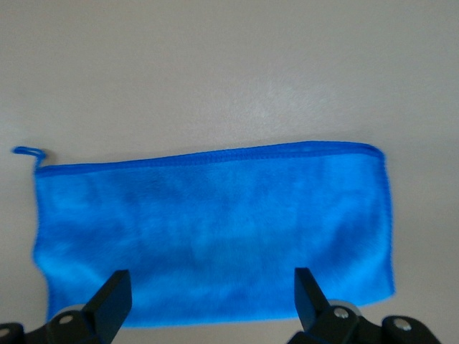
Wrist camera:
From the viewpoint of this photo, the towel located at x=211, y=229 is 232 millimetres away.
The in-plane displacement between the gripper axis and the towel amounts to 5 millimetres left and 4 millimetres up.
